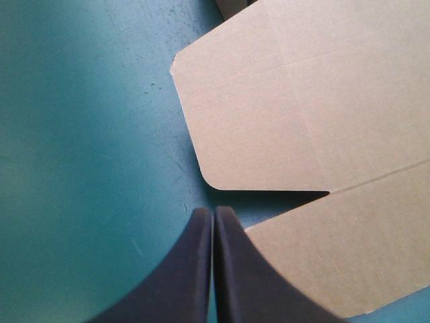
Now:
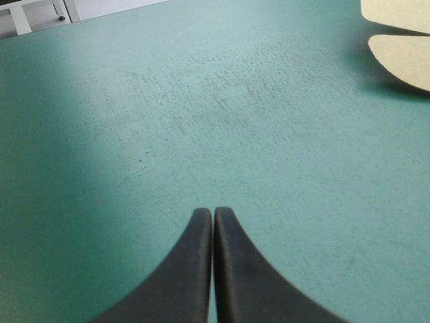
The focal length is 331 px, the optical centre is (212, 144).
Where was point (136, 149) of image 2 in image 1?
[140, 79]
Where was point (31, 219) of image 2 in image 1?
[38, 151]
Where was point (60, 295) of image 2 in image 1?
[74, 229]
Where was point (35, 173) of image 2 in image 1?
[36, 98]
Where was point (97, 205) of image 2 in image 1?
[102, 141]
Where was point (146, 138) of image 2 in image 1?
[151, 66]
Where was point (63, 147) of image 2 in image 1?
[62, 69]
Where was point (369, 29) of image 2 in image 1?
out of view
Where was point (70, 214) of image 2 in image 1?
[77, 149]
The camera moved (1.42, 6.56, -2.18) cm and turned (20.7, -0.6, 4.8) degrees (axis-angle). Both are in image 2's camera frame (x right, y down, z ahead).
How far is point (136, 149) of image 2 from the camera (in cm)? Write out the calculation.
Match in image 1: (140, 79)
Lens distortion: small
With the camera's turn undone = (140, 79) rotated by (-20.7, 0.6, -4.8) degrees = (144, 206)
Shift in y = 206 - 149 = 57 px
Pixels from centre = 206 - 144 = 62 px
Depth = (focal length × move down - pixels from centre × move ahead) / shift = (331 × 6.56 - 62 × (-2.18)) / 57 = (2171.36 - (-135.16)) / 57 = 2306.52 / 57 = 40.5 cm
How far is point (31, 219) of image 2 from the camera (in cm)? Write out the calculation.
Match in image 1: (38, 151)
Lens distortion: small
With the camera's turn undone = (38, 151) rotated by (-20.7, 0.6, -4.8) degrees = (34, 293)
Shift in y = 293 - 219 = 74 px
Pixels from centre = 293 - 144 = 149 px
Depth = (focal length × move down - pixels from centre × move ahead) / shift = (331 × 6.56 - 149 × (-2.18)) / 74 = (2171.36 - (-324.82)) / 74 = 2496.18 / 74 = 33.7 cm
